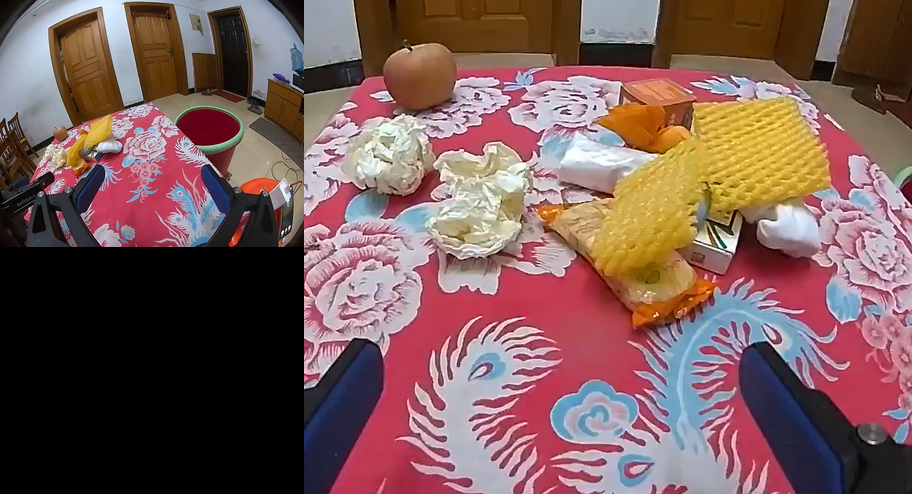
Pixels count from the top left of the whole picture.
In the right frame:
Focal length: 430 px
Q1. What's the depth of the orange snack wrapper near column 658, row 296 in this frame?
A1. Estimated at 209 mm.

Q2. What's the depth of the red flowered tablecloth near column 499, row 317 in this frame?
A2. Estimated at 213 mm.

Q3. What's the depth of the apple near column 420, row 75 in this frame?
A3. Estimated at 331 mm.

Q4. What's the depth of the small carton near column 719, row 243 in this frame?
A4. Estimated at 240 mm.

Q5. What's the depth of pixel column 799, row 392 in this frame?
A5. Estimated at 84 mm.

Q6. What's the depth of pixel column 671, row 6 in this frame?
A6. Estimated at 1711 mm.

